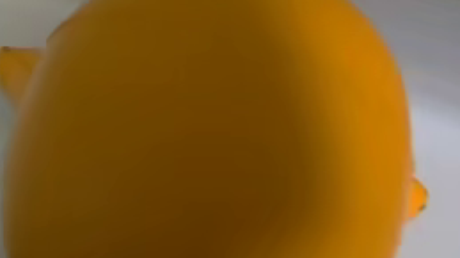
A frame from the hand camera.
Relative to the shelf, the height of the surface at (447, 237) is 0.0 centimeters.
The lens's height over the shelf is 17.6 centimeters.
